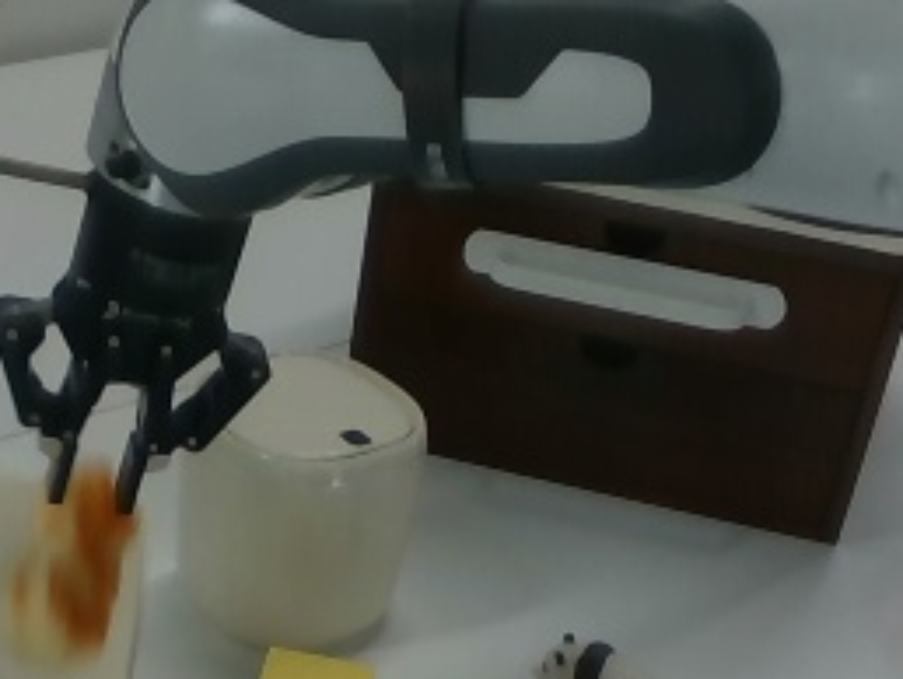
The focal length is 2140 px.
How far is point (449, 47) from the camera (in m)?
0.71
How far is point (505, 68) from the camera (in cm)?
70.2
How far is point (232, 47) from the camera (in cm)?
75.2
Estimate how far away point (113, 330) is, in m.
0.98
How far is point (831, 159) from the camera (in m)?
0.68
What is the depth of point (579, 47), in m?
0.69
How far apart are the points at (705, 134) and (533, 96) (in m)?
0.06
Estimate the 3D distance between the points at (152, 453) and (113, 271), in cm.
11.9
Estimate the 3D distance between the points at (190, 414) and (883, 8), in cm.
45.0
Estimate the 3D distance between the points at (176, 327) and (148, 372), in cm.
2.8
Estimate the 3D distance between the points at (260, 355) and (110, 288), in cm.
9.2
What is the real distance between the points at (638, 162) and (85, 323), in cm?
35.7
